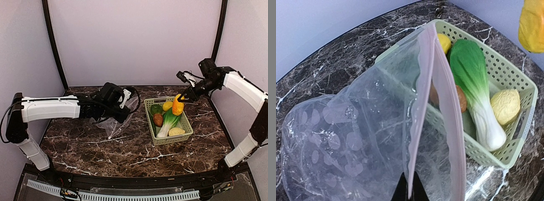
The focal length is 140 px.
Please report the distance between the lens and the zip-top bag at <351, 138>. Give it in inches. Format: JSON Answer: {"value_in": 10.4}
Please report the distance between the lens and point <343, 74>. Give it in inches. Format: JSON Answer: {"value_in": 13.3}
Please report the distance between the lens and point <332, 126>. Give it in inches. Format: JSON Answer: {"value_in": 10.7}
Please report the distance between the lens and point <440, 188>. Give it in inches. Format: JSON Answer: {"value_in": 9.0}
